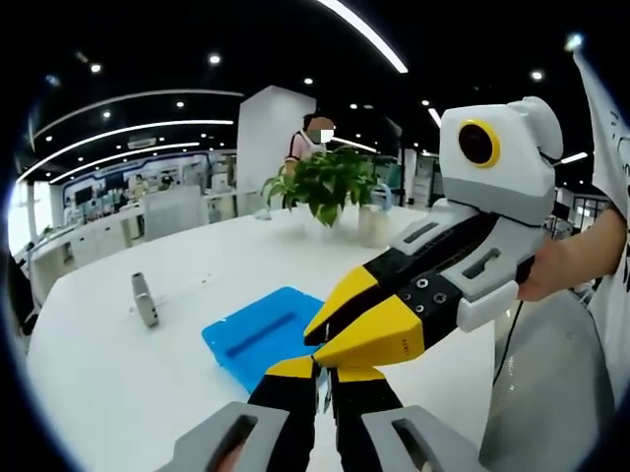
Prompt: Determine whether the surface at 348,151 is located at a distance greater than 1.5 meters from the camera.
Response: Nope.

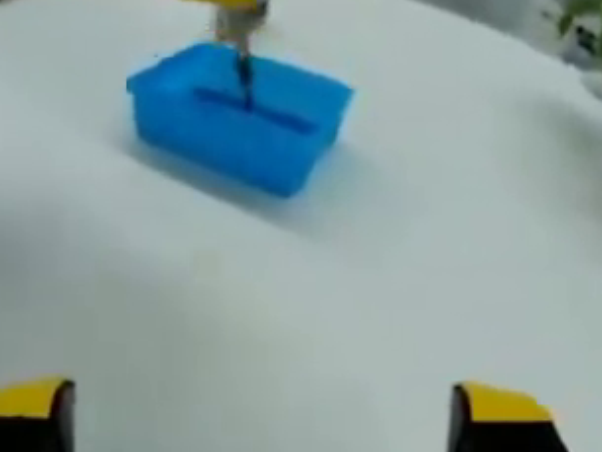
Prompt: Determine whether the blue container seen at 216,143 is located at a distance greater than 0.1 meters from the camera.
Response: Yep.

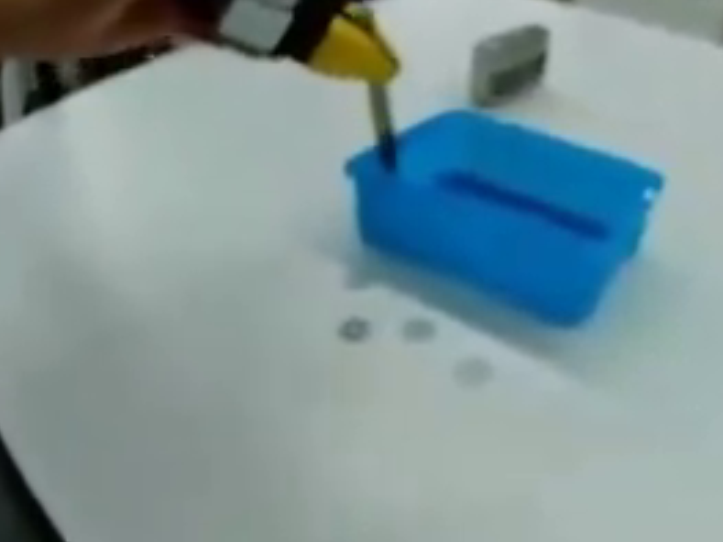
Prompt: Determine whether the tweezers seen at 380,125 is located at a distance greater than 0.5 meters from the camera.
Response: Nope.

